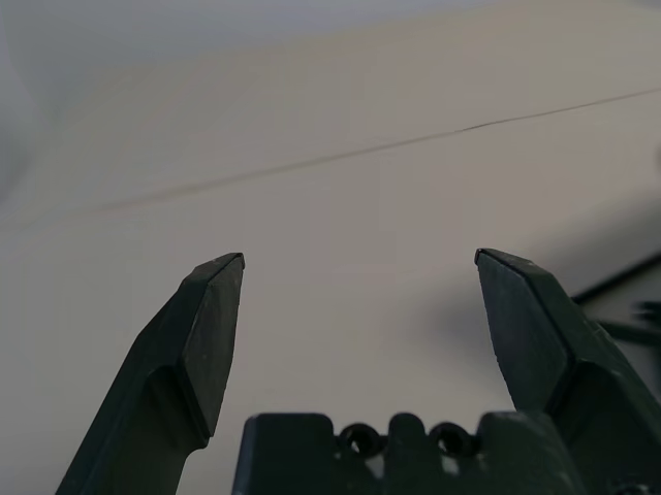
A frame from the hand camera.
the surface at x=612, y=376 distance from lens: 0.073 meters
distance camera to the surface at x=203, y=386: 0.083 meters
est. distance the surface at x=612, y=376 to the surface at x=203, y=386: 0.077 meters
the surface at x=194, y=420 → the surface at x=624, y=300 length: 0.277 meters
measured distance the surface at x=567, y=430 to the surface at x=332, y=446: 0.052 meters
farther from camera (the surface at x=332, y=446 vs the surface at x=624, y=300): The surface at x=624, y=300
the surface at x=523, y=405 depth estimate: 0.091 meters
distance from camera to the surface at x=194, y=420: 0.081 meters
